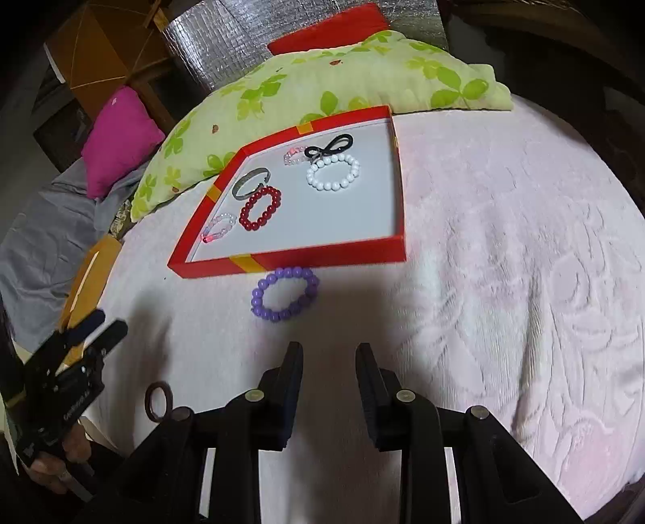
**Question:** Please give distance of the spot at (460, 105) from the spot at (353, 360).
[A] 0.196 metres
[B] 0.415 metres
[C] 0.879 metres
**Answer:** B

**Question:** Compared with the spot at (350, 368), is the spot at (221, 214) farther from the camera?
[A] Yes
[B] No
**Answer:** A

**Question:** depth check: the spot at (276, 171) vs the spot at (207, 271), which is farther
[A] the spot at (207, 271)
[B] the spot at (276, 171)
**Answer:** B

